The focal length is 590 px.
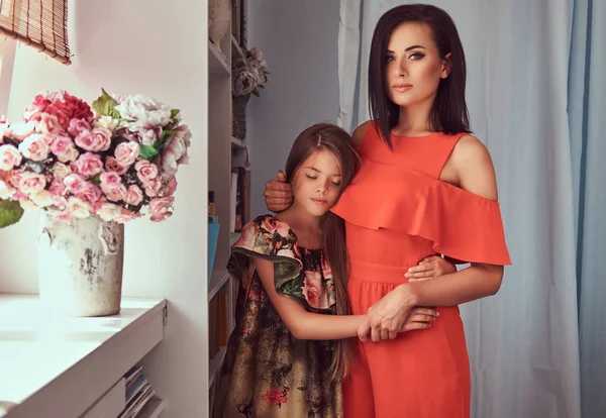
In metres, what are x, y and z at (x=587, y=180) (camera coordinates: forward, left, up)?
(2.41, -1.15, 0.12)

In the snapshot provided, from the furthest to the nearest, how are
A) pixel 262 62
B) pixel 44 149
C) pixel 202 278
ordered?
pixel 262 62 > pixel 202 278 > pixel 44 149

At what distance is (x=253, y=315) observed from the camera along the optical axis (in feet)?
4.90

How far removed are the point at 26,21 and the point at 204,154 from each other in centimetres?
45

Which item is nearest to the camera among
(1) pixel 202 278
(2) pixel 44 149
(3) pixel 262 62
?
(2) pixel 44 149

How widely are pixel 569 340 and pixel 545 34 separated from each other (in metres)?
1.21

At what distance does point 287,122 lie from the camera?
8.27 feet

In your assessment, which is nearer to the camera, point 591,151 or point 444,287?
point 444,287

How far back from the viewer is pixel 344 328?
1.40 m

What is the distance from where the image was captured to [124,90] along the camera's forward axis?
135cm

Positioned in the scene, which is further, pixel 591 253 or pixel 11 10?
pixel 591 253

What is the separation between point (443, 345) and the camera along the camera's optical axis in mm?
1420

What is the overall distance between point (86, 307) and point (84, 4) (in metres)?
0.68

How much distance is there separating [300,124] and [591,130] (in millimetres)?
1173

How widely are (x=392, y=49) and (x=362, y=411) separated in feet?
2.98

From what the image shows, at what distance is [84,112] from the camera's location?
1.06 m

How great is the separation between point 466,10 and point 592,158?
2.55 ft

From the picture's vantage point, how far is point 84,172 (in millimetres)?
1033

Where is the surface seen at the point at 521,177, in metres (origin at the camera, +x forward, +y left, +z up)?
(2.39, -0.88, 0.13)

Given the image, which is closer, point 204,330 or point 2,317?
point 2,317

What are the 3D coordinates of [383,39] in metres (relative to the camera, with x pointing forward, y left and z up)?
(1.51, -0.20, 0.43)

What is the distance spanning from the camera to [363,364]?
148 cm

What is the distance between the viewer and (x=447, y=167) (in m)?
1.48
